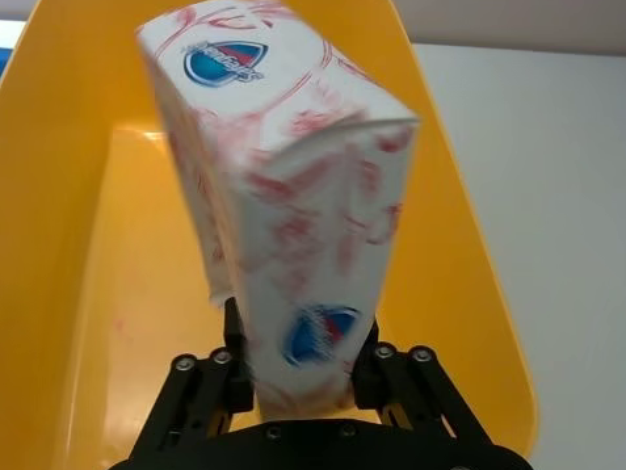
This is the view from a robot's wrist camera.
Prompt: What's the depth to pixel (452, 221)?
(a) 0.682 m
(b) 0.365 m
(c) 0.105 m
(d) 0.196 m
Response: d

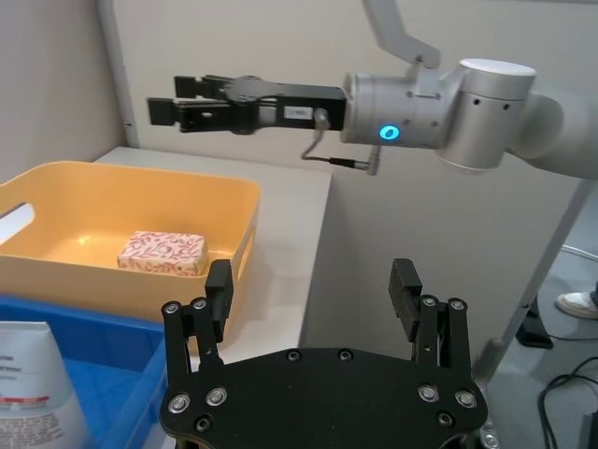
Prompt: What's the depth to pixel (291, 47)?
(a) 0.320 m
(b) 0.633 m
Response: b

